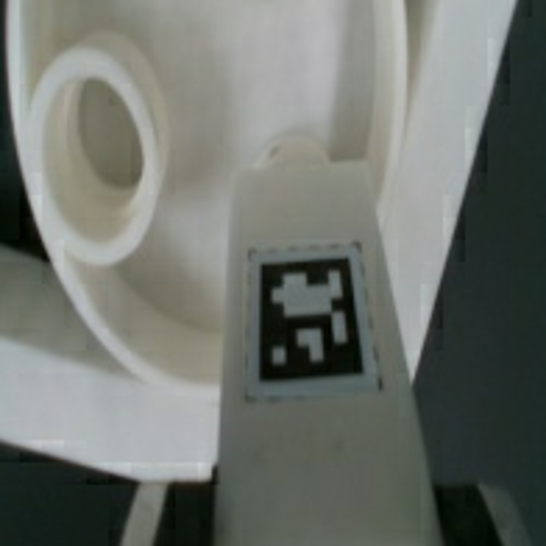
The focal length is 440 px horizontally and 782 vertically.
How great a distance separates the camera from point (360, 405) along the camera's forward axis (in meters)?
0.073

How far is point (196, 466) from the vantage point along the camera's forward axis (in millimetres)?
144

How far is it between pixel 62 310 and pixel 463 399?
0.501 ft

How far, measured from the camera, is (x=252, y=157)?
0.467ft

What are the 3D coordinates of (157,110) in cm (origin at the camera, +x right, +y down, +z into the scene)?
(-3.2, -2.6, 12.6)

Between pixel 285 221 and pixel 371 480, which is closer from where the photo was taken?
pixel 371 480

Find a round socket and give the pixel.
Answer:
(96, 140)

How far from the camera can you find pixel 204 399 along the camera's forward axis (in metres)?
0.136

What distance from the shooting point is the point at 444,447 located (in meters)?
0.185

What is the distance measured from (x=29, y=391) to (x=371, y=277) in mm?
105

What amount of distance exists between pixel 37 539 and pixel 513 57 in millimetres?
209

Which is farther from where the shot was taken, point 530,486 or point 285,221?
point 530,486

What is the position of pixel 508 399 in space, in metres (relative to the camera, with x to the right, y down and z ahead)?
(0.099, 0.030, 0.182)

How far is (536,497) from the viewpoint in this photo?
19.6cm

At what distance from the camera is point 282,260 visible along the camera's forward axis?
0.089 metres

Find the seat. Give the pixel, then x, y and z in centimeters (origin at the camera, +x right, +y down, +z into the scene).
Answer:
(143, 293), at (-4.2, 0.4, 14.6)

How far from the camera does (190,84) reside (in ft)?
0.448

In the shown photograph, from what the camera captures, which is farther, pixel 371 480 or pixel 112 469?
pixel 112 469
